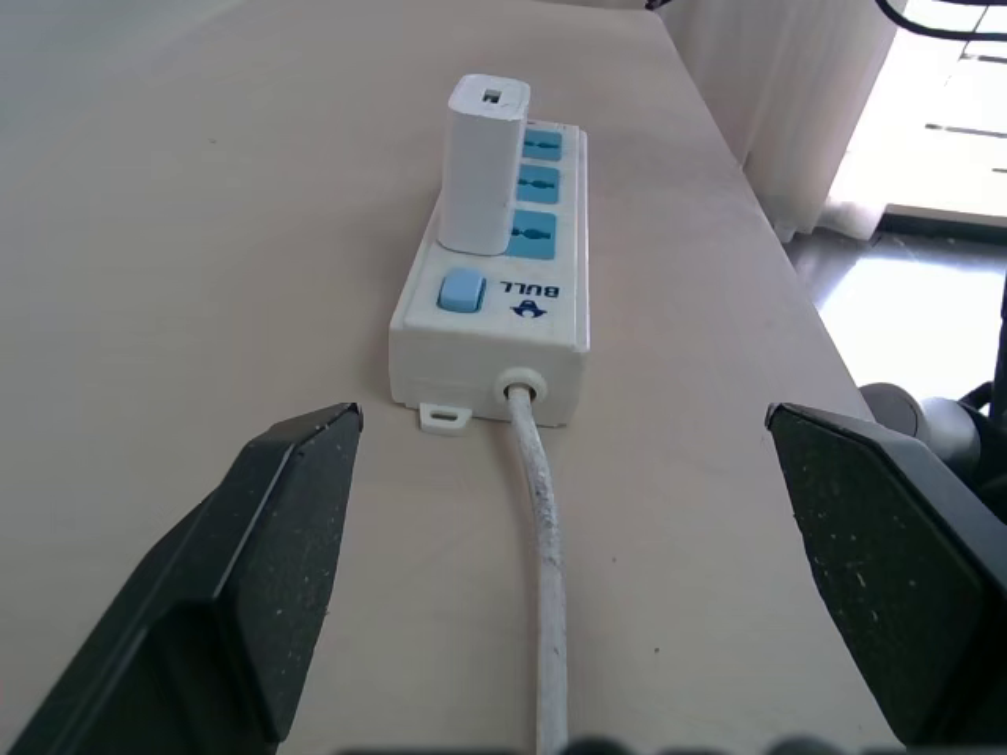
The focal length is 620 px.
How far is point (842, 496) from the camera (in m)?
0.081
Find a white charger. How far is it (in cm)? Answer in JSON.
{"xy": [480, 165], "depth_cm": 18.1}
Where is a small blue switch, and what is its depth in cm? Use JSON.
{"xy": [461, 288], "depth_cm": 17.7}
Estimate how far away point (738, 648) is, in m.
0.146
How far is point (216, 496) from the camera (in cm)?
6.9
